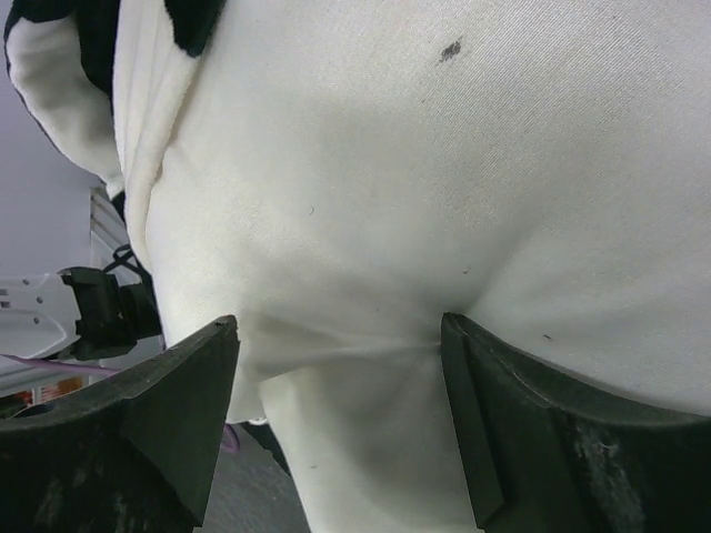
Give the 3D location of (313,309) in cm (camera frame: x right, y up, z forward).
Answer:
(-1.5, -1.3, 14.3)

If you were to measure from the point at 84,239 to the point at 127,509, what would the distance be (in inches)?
28.91

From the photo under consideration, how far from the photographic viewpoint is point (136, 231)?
0.205m

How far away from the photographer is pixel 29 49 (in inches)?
9.38

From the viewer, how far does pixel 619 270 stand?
8.8 cm

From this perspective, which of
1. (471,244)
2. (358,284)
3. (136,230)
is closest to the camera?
(471,244)

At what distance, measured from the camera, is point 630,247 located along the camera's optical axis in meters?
0.086

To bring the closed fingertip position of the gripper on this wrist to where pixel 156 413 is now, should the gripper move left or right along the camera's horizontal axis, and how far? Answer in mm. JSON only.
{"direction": "left", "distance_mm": 36}

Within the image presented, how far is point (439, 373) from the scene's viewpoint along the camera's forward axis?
135mm

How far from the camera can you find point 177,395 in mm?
98

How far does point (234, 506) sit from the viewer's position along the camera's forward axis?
50.0 cm

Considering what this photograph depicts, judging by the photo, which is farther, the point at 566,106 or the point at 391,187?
the point at 391,187

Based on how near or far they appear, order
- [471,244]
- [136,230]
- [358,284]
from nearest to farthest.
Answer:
[471,244] → [358,284] → [136,230]

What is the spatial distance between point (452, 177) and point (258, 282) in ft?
0.260

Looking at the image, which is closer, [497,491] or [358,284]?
[497,491]

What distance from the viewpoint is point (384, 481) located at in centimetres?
13.6

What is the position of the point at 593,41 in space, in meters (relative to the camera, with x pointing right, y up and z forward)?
(0.043, 0.042, 0.079)

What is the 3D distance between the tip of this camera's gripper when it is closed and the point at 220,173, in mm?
67

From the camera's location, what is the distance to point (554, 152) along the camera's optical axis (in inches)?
3.46

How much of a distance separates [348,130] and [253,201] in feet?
0.152

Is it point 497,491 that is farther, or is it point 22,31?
point 22,31

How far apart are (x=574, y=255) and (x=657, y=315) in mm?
19

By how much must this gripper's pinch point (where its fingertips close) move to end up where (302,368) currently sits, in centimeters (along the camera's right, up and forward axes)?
(-1.4, -1.5, 0.2)

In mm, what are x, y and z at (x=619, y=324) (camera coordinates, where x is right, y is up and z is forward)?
(55, -12, 91)

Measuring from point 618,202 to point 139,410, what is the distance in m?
0.101

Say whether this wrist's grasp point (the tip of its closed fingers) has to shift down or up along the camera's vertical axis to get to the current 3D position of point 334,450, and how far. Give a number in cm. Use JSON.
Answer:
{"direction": "down", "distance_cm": 3.9}
